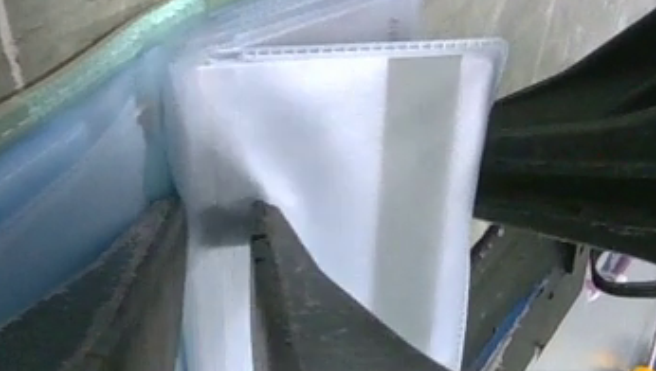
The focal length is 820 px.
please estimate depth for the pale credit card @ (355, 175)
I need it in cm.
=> roughly 14.6 cm
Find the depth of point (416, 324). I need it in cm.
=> roughly 16.7 cm
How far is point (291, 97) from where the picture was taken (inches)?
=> roughly 5.4 in
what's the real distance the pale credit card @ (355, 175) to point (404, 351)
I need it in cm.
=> roughly 6.5 cm
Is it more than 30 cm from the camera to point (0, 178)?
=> no
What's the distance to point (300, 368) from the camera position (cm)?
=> roughly 7.7 cm
